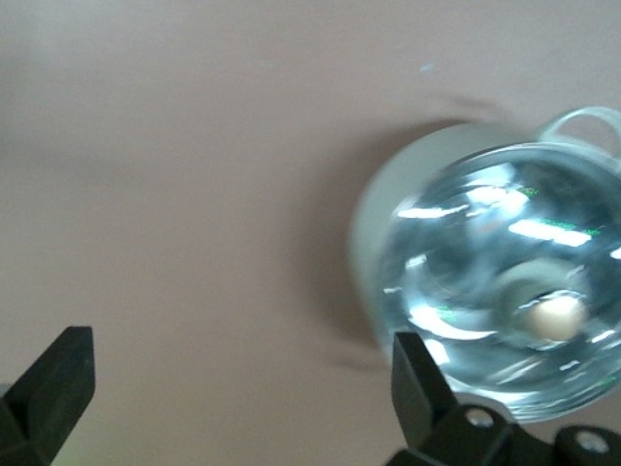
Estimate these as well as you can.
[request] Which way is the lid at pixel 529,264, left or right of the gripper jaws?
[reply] Right, no doubt.
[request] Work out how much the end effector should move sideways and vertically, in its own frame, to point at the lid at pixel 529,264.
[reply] It's 22.7cm right and 4.6cm down in the gripper's frame.
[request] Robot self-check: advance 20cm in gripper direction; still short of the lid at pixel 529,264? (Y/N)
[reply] Y
